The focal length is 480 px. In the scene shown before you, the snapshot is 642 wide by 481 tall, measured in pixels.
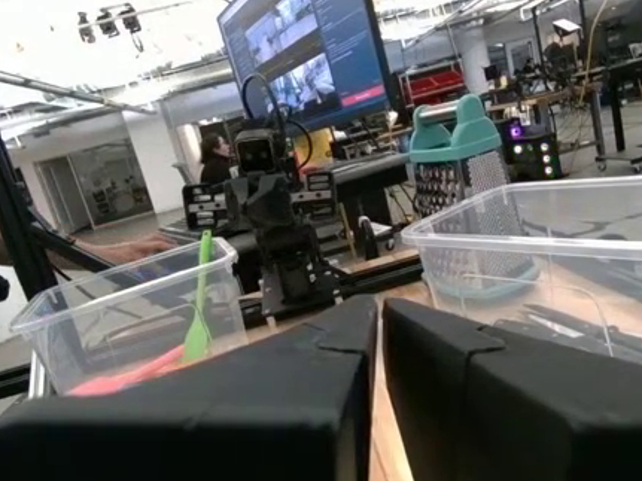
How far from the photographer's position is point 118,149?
16.591 ft

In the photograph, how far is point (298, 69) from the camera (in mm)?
1226

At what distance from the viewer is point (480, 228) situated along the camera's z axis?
1.869 feet

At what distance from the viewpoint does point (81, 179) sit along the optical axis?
16.410 ft

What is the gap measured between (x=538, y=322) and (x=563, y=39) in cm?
507.3

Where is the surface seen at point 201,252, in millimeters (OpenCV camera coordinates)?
(-166, 17, 681)

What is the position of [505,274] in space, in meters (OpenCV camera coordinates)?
(0.146, 0.027, 0.378)

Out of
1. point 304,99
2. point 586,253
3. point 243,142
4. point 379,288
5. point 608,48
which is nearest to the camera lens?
point 586,253

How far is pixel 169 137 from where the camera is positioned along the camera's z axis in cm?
518.7

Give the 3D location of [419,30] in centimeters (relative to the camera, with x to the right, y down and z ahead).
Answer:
(103.4, -220.5, 500.5)

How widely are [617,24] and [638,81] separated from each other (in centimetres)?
54.0

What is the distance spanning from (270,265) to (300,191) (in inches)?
7.34

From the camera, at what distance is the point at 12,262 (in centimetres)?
71.8

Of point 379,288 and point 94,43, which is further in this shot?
point 94,43

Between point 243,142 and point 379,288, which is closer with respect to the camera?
point 243,142

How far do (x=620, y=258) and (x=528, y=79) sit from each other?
5318 millimetres

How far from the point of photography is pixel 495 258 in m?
0.38

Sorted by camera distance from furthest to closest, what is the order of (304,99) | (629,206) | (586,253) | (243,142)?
(304,99)
(243,142)
(629,206)
(586,253)

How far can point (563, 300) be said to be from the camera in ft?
1.16

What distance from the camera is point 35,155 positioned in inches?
191.99

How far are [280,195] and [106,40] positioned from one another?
16.902ft

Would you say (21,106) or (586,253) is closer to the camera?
(586,253)

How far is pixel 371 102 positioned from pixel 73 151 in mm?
4774
